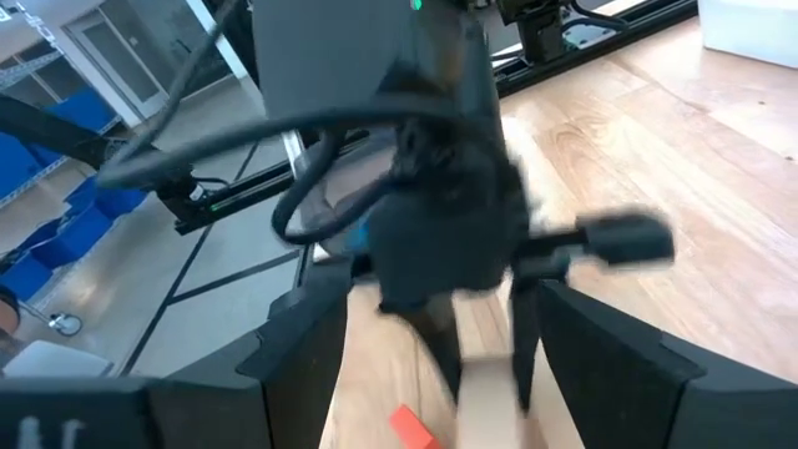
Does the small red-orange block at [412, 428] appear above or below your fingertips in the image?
below
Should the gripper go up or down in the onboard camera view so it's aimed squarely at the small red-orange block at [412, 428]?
down
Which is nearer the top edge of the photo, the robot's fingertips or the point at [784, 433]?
the robot's fingertips
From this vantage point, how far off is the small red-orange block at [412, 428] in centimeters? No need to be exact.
24
